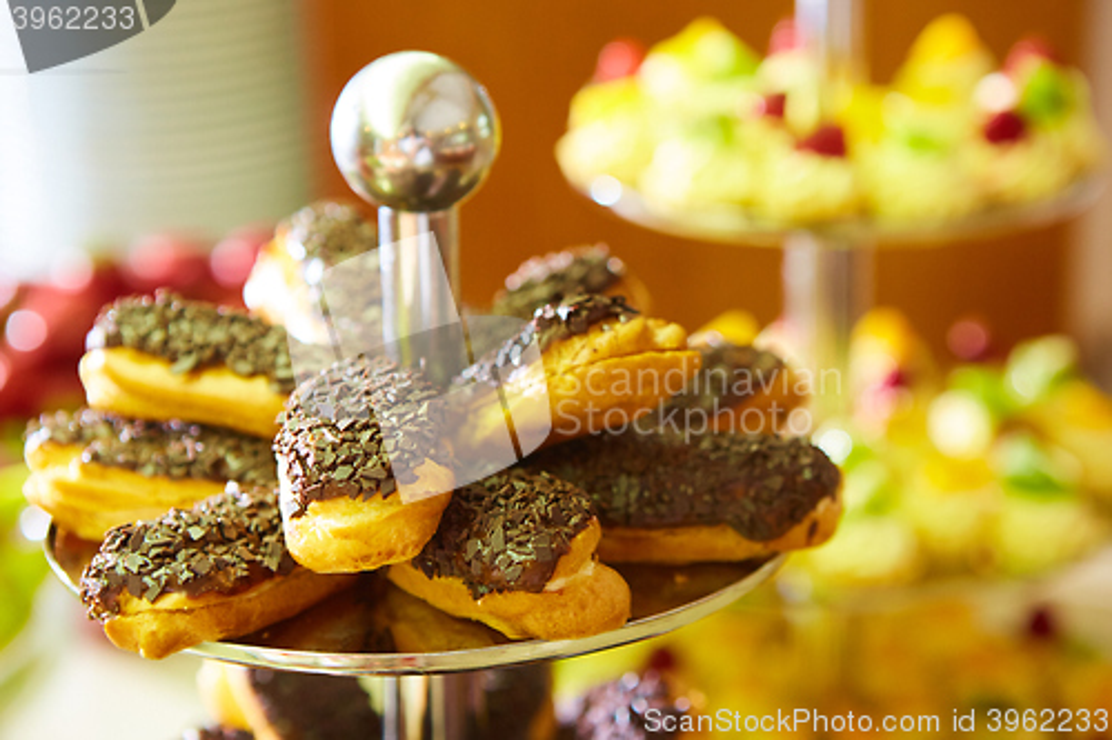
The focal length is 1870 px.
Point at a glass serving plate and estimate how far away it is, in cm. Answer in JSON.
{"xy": [439, 632], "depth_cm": 56.5}
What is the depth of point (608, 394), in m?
0.58
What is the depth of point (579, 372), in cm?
56.9
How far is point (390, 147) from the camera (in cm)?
56.7
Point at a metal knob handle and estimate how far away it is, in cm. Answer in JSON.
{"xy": [414, 174], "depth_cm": 57.4}
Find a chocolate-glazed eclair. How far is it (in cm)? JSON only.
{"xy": [701, 494], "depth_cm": 60.6}
